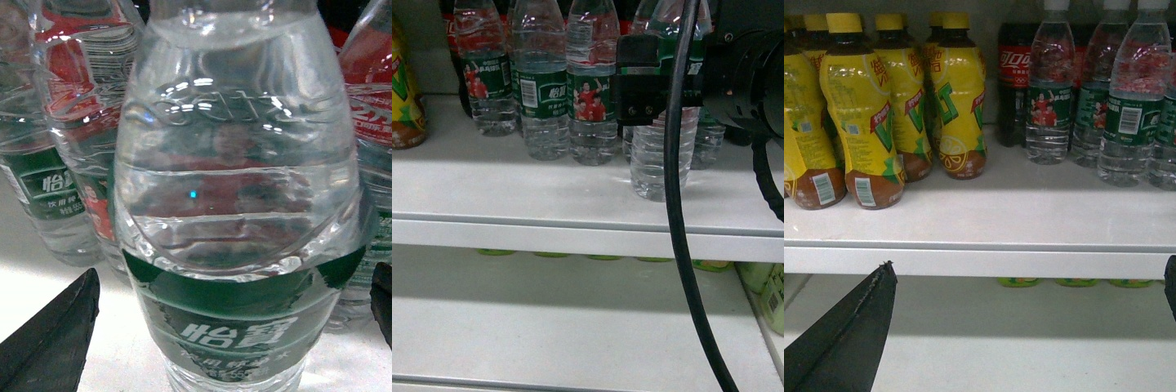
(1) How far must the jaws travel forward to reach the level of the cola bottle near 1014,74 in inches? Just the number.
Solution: 17.6
